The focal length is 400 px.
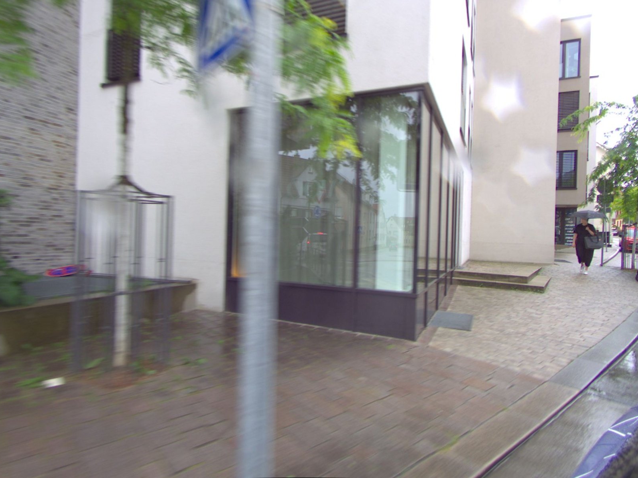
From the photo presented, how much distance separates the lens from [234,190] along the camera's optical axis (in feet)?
22.2

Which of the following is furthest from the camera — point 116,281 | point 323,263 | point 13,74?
point 323,263

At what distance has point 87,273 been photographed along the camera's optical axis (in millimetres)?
3547

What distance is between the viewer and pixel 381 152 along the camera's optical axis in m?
5.75

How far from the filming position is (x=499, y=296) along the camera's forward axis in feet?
27.8

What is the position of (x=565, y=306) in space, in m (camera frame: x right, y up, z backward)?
(4.66, -1.23, -7.71)

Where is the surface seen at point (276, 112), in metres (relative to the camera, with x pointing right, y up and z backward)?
(-0.21, 0.62, -1.99)

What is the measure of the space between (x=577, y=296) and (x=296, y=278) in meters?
6.42

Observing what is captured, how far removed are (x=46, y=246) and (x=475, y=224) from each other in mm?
14281

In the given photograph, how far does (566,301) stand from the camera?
8.21 metres

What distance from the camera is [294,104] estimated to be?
1.78m

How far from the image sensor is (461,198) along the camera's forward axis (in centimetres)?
1078

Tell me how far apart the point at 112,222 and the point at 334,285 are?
3.15 meters

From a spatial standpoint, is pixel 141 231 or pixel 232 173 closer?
pixel 232 173

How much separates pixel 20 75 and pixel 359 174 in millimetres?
4075

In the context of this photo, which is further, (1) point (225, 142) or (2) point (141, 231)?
(2) point (141, 231)

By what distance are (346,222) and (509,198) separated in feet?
38.4

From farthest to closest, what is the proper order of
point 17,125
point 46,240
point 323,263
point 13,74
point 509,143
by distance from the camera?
point 509,143 → point 46,240 → point 17,125 → point 323,263 → point 13,74

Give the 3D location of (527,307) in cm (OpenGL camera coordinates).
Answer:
(390, -123, -759)

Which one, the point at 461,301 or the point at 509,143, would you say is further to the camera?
the point at 509,143

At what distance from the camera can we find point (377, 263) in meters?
5.90

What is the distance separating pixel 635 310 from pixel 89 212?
9.05m

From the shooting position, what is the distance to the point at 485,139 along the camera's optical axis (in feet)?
51.8
